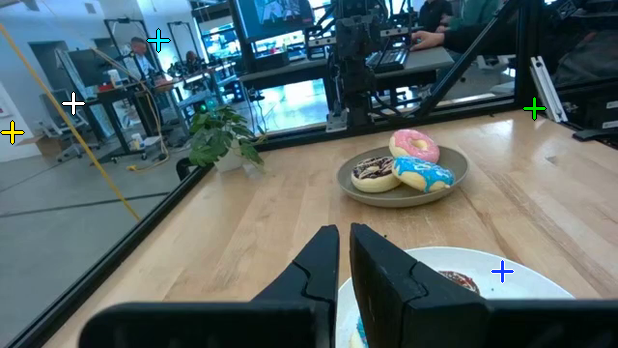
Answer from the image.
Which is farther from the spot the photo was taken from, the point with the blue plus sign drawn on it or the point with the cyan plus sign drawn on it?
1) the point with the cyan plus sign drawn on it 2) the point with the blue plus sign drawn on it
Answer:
1)
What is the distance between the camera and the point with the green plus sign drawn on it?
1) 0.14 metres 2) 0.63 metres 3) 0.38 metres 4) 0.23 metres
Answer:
2)
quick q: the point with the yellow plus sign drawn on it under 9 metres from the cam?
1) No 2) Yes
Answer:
2)
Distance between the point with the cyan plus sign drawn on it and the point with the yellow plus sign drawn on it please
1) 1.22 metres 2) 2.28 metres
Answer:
2)
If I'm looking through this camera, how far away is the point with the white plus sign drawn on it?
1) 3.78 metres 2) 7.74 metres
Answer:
1)
